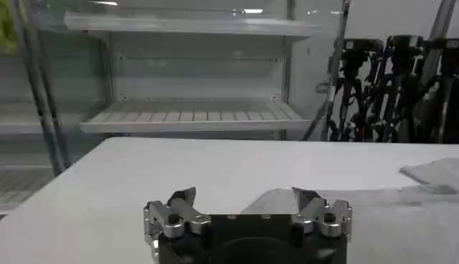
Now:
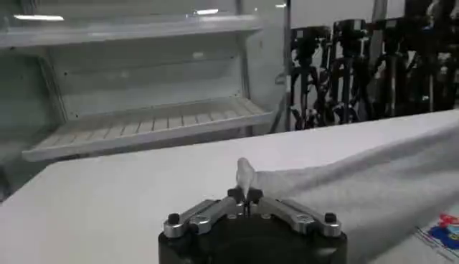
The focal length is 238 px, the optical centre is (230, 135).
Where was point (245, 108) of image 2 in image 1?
[282, 112]
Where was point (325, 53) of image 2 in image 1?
[374, 67]
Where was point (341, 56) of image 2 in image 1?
[390, 72]
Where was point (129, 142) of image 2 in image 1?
[170, 128]
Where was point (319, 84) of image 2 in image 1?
[362, 98]
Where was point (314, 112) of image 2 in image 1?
[352, 126]
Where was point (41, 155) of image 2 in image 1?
[94, 128]
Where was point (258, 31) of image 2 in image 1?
[307, 38]
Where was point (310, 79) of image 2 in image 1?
[353, 92]
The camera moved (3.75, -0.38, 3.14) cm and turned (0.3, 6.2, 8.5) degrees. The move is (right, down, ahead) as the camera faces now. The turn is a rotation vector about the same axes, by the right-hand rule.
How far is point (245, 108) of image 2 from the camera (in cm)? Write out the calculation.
In image 1: (282, 112)
Lens distortion: small
Without the rotation = (282, 112) rotated by (-0.3, -6.2, -8.5) degrees = (252, 108)
Disparity in x = 252 - 245 = 7 px, too small to triangulate
Depth ≈ 109.8 cm
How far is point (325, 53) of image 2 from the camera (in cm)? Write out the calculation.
In image 1: (374, 67)
Lens distortion: small
Without the rotation = (374, 67) rotated by (-0.3, -6.2, -8.5) degrees = (330, 54)
Disparity in x = 330 - 325 = 5 px, too small to triangulate
Depth ≈ 98.4 cm
